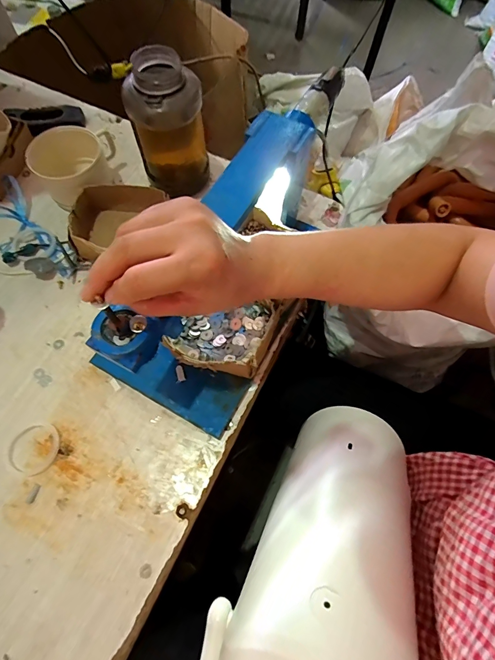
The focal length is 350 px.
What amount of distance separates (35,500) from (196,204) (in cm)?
38.9

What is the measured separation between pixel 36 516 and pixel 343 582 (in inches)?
13.28

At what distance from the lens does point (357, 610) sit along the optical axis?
0.905 feet

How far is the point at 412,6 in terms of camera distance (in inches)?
79.49

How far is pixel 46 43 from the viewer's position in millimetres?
965

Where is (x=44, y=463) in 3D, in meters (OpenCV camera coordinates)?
(-0.245, 0.160, 0.433)

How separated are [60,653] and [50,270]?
459mm

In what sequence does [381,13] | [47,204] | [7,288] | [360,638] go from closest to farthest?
[360,638], [7,288], [47,204], [381,13]

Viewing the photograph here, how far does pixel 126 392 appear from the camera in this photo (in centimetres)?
46.6

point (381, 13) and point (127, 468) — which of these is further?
point (381, 13)

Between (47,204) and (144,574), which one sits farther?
(47,204)

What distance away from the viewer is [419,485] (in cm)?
45.4

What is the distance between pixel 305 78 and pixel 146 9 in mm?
564

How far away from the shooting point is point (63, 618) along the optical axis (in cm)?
37.6

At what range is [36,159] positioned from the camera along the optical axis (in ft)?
1.844

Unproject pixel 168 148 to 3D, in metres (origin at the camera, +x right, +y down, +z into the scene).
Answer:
(-0.121, -0.278, 0.534)

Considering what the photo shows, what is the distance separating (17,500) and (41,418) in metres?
0.092

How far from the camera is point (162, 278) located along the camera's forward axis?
0.739ft

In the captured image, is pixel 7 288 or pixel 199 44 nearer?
pixel 7 288

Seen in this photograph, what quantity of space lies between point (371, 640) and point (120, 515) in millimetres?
278

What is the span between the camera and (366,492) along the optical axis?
362mm

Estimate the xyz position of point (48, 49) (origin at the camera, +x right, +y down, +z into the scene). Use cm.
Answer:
(-55.5, -78.4, 96.9)

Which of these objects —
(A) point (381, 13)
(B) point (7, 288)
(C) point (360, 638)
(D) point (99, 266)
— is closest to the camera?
(D) point (99, 266)
